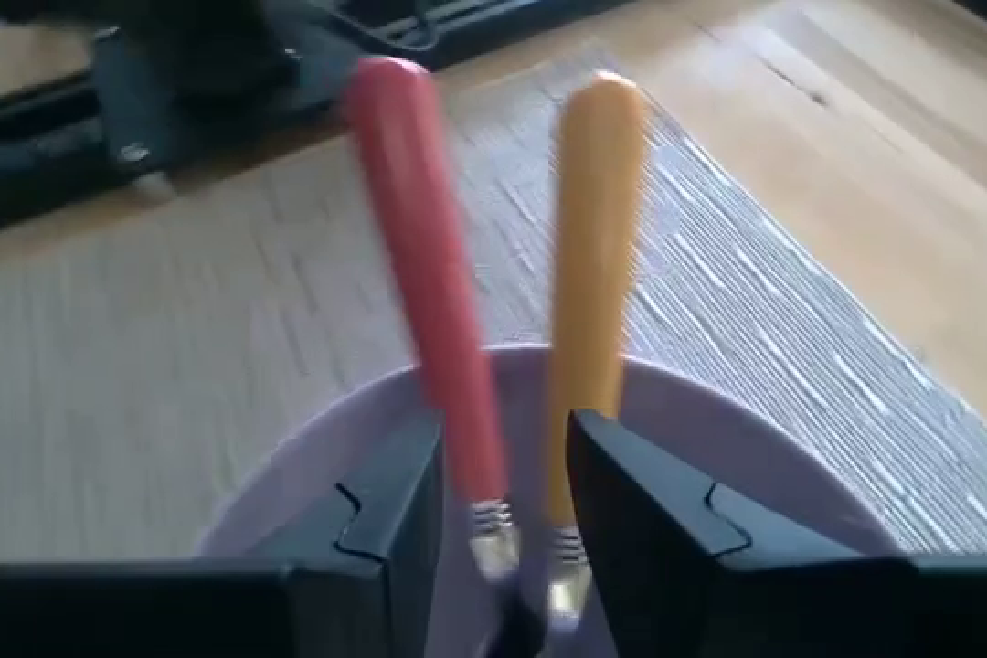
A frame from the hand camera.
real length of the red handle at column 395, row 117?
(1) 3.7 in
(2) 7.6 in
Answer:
(1)
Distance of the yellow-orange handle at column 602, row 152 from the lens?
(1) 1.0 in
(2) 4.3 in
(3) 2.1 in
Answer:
(2)
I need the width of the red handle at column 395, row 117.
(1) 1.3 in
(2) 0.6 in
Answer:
(2)
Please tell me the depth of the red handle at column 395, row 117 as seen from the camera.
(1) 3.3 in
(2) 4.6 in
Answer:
(2)
